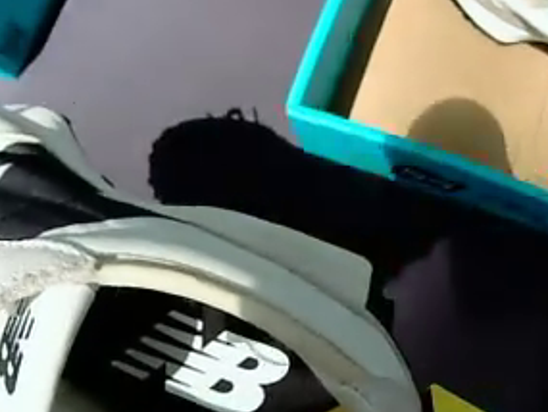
What's the z-distance of pixel (327,139) from the camera?
a) 129 cm
b) 28 cm
c) 60 cm
b
What's the depth of pixel (362,77) in this frame?
a) 77 cm
b) 37 cm
c) 338 cm
d) 162 cm
b
From where this photo was taken, how far away is pixel (425,274)?
a) 9 cm
b) 18 cm
c) 70 cm
d) 36 cm
d
Quick one: depth of pixel (189,14)?
a) 20 cm
b) 41 cm
b
Which lies at the greater depth: pixel (379,166) or pixel (106,14)?
a) pixel (106,14)
b) pixel (379,166)
a
